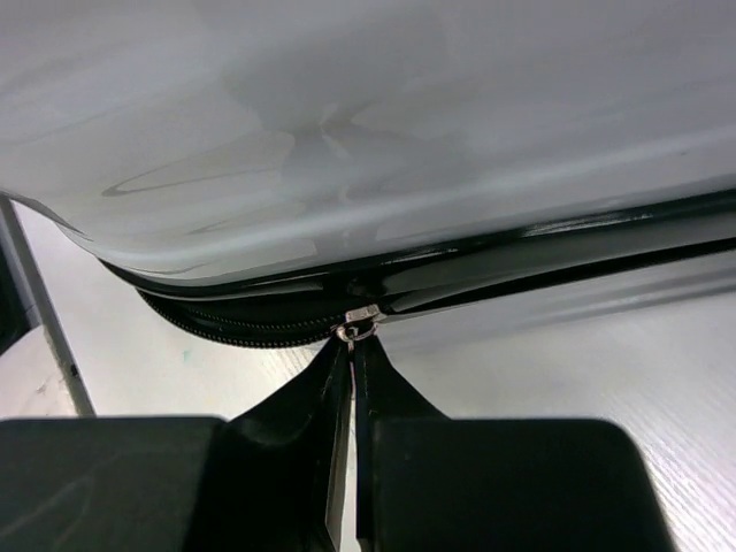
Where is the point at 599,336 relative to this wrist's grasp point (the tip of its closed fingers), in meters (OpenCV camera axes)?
(0.113, 0.008, 0.064)

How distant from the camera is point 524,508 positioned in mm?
29

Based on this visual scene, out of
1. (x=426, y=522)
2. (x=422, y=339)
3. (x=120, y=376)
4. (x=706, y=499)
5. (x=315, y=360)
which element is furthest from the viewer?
(x=120, y=376)

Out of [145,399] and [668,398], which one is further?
[145,399]

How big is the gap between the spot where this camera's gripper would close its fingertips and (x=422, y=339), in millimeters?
98

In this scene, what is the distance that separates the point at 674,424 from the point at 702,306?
54 millimetres

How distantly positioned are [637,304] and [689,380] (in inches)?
1.51

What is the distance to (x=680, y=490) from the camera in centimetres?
18.5

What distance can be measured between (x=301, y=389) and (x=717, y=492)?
0.189m

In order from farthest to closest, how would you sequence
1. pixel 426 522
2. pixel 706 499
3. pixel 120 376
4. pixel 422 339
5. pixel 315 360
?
1. pixel 120 376
2. pixel 422 339
3. pixel 706 499
4. pixel 315 360
5. pixel 426 522

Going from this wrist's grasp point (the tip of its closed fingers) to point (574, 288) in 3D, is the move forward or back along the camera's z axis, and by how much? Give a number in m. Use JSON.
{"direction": "forward", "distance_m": 0.073}

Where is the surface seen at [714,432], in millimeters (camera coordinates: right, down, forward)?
(144, 64, 187)

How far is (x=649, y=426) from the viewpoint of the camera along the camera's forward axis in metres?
0.195

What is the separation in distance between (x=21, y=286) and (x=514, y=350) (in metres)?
0.377

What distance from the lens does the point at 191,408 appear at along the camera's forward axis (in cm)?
27.6

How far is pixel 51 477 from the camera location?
0.099ft

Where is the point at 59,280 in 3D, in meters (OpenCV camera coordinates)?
(-0.243, 0.001, 0.352)

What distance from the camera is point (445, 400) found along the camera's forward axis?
228mm

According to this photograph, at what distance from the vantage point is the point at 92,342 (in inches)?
12.62

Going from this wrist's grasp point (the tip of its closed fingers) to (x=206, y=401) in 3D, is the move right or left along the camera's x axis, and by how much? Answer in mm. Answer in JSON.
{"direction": "left", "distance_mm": 94}

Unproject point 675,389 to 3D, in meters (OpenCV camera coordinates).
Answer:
(0.133, 0.048, 0.196)

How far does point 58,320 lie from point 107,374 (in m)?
0.074

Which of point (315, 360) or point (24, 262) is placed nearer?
point (315, 360)

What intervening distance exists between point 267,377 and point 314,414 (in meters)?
0.197

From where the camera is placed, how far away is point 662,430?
0.193m

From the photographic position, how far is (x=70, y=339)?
1.077 ft

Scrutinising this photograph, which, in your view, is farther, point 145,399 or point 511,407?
point 145,399
